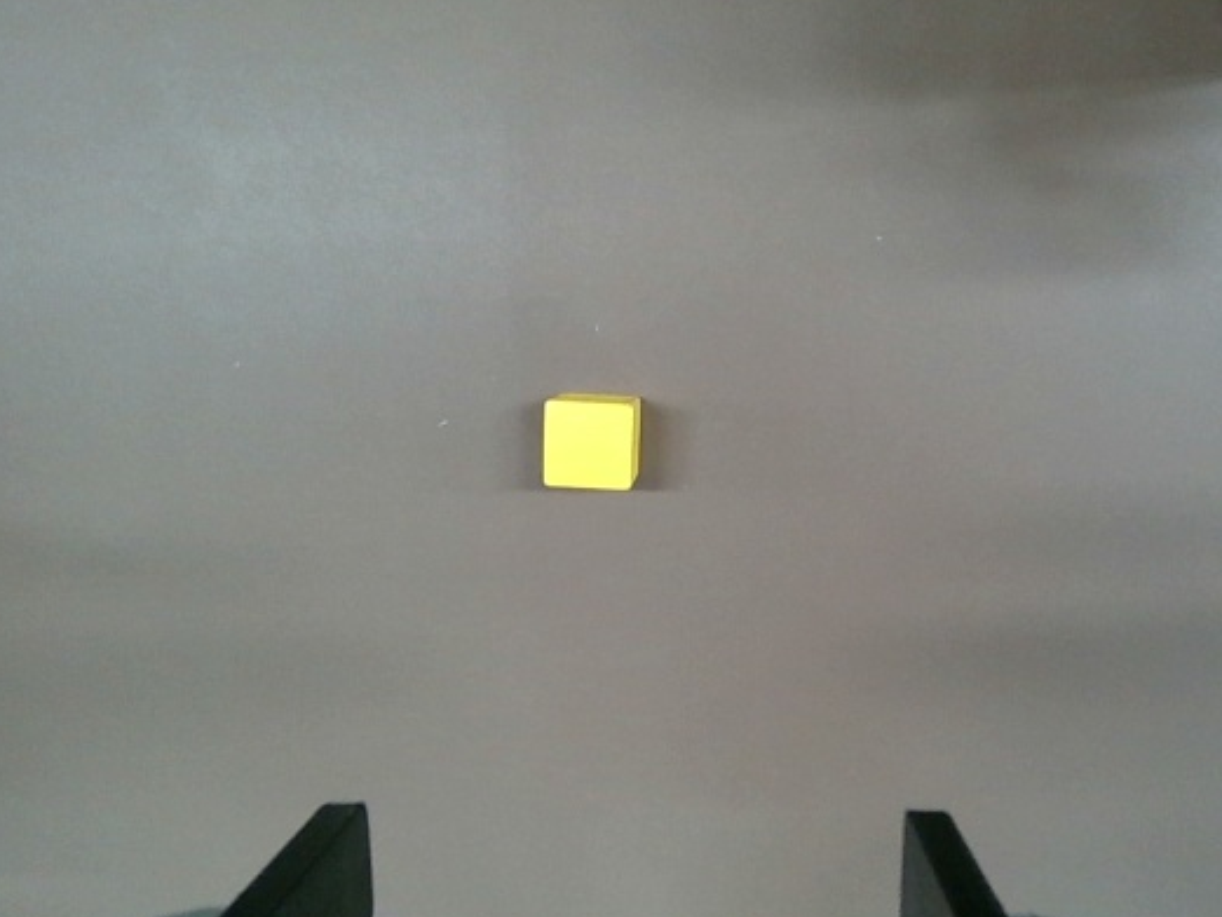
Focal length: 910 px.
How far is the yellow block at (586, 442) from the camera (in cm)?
51.3
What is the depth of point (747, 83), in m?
0.516
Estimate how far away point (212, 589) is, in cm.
58.7
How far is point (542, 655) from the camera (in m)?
0.592
